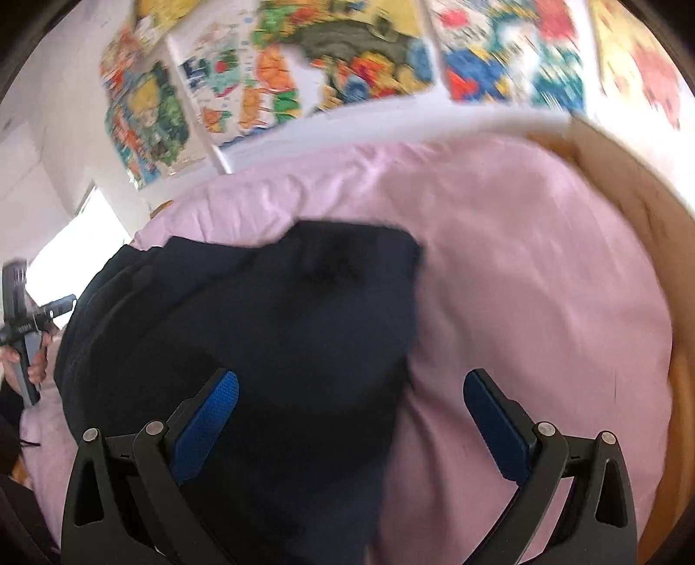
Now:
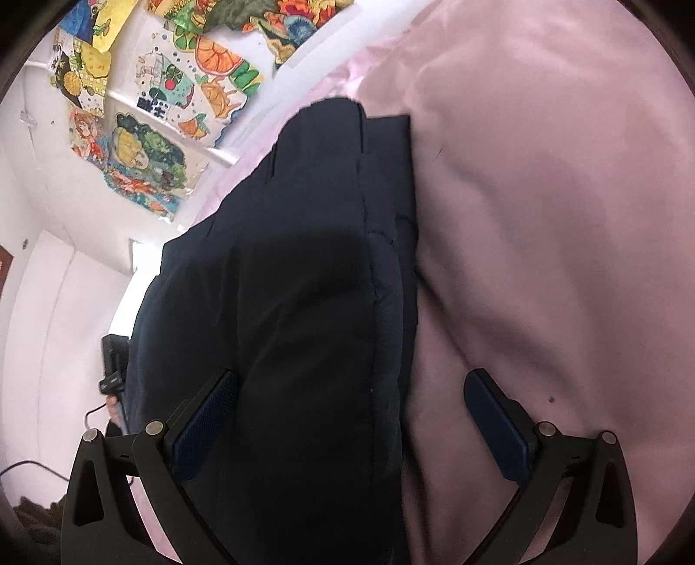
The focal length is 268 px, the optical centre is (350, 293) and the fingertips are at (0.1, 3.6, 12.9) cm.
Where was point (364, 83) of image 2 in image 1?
[385, 175]
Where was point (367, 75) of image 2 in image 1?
[390, 169]
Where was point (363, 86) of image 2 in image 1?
[383, 178]
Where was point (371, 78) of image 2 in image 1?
[395, 177]
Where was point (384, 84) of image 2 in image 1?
[407, 196]
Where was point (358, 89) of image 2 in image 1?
[377, 178]
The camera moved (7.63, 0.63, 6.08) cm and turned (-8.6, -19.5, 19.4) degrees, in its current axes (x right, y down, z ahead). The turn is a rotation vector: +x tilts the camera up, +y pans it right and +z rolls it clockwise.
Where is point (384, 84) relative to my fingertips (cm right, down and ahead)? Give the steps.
In image 1: (407, 196)
Lens distortion: too large to triangulate
Estimated depth ≈ 15.1 cm
Right of the camera ≈ 2.5 cm
Down from the camera ≈ -15.3 cm
From the fingertips = (right, down, depth) - fingertips = (2.5, -15.3, 15.1) - (0.1, 3.6, 12.9) = (2.4, -18.9, 2.2) cm
If I closed now, would that point be between the fingertips? no
